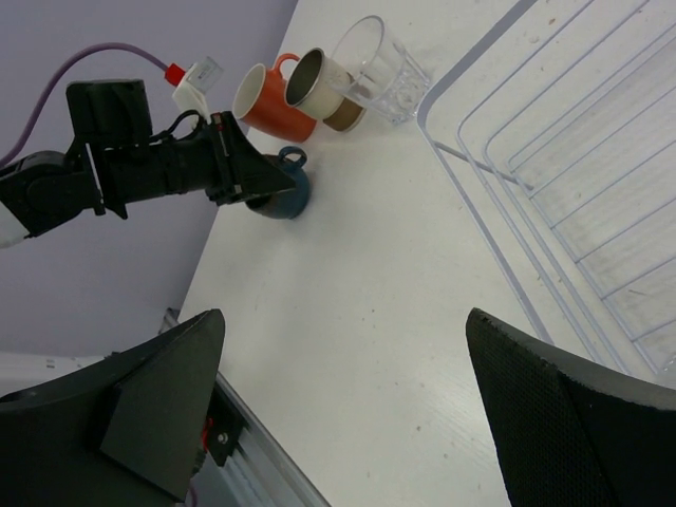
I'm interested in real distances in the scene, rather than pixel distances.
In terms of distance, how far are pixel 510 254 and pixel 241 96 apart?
0.45 meters

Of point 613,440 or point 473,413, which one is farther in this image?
point 473,413

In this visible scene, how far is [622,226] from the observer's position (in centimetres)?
27.7

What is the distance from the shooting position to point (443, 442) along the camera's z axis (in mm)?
330

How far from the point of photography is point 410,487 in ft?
1.11

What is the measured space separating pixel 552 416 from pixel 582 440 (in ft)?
0.04

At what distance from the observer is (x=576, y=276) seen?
291 mm

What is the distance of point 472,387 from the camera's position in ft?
1.06

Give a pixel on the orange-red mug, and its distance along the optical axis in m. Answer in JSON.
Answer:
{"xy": [269, 107], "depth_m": 0.556}

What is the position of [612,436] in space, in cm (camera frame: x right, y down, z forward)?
(4.4, 2.9, 6.8)

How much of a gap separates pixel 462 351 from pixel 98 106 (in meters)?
0.38

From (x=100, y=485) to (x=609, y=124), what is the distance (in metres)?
0.36

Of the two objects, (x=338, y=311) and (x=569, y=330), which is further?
(x=338, y=311)

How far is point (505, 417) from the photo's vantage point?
0.11 meters

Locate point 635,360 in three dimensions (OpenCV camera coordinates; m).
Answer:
(0.177, 0.062, 0.252)

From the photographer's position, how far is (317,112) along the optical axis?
1.681 feet

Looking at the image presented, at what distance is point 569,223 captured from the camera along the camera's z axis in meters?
0.30

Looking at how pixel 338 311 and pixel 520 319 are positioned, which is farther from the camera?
pixel 338 311
